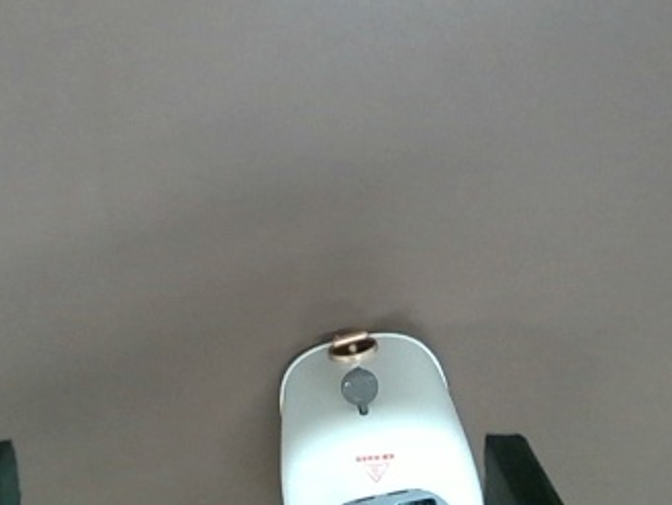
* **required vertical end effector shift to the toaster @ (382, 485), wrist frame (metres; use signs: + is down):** 0.183
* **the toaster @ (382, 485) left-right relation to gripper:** right
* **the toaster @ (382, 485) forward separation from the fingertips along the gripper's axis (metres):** 0.317
